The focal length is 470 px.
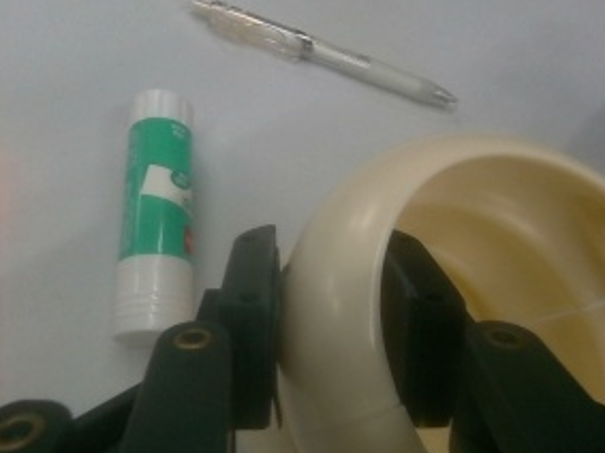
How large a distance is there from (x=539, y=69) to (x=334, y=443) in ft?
1.018

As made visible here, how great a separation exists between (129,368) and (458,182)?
0.122m

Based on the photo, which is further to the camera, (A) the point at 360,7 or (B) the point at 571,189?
(A) the point at 360,7

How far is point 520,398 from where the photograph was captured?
0.182 ft

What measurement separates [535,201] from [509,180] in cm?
1.0

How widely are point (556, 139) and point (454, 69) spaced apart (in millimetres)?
73

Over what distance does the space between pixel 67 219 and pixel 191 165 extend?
0.051 meters

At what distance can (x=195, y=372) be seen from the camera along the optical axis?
0.198ft

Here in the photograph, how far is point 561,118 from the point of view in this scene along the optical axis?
291 mm

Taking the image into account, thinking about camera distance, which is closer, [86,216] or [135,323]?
[135,323]

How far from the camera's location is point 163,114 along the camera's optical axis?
0.177 meters

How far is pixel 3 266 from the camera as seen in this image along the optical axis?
0.157 m

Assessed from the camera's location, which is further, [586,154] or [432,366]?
[586,154]

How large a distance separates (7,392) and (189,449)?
0.126 metres

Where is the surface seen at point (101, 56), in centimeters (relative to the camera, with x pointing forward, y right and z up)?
(20.8, -9.2, 7.8)

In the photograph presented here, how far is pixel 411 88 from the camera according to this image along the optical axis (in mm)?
251

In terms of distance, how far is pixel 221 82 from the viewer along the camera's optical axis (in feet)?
0.729

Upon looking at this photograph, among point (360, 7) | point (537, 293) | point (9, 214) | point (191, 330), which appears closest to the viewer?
point (191, 330)

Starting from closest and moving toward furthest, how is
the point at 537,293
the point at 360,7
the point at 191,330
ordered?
the point at 191,330, the point at 537,293, the point at 360,7

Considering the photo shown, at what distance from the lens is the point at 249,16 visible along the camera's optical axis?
0.766ft

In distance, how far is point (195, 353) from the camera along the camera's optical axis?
0.209ft

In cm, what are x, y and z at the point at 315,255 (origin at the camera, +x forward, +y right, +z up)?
(7.9, 0.2, -0.5)

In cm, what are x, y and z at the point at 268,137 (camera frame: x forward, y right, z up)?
(21.7, -1.6, 4.1)
